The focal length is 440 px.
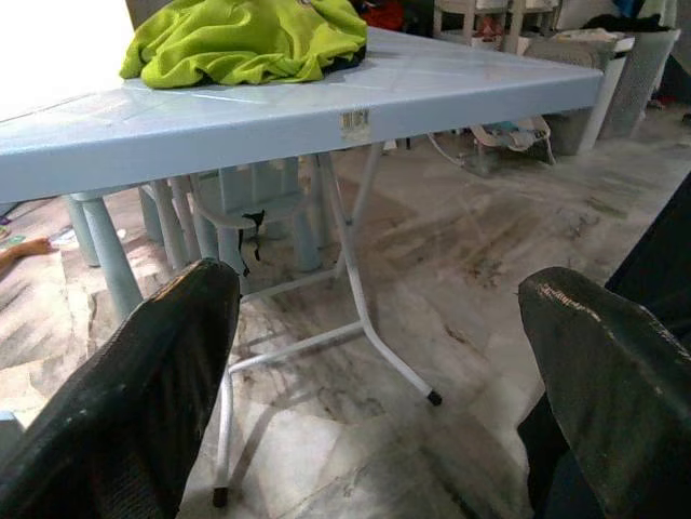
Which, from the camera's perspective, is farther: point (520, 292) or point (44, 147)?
point (44, 147)

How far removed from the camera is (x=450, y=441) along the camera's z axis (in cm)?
95.8

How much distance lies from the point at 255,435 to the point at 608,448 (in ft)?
3.319

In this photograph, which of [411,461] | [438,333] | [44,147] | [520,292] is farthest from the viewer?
[438,333]

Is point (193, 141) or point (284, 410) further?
point (284, 410)

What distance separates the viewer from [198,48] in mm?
501

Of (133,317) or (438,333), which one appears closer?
(133,317)

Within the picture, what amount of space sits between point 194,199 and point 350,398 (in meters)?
0.594

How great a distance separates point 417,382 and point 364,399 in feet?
0.436

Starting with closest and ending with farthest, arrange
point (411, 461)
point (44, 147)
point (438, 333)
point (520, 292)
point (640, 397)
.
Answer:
point (640, 397) < point (520, 292) < point (44, 147) < point (411, 461) < point (438, 333)

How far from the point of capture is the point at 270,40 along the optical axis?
529 millimetres

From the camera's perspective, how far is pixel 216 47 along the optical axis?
1.671ft

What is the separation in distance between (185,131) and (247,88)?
12.7 cm

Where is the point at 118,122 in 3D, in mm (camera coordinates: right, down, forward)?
(-197, -115, 380)

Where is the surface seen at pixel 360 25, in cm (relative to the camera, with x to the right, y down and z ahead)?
(2.2, -31.9, 60.6)

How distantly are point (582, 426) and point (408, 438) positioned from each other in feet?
3.172

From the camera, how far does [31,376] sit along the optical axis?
113.2cm

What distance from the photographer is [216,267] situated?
0.094 meters

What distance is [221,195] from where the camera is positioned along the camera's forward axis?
100.8 cm

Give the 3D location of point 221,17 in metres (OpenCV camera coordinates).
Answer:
(-0.145, -0.282, 0.518)

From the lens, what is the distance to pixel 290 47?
1.767 ft

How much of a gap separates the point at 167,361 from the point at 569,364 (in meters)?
0.070

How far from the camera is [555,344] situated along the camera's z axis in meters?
0.087
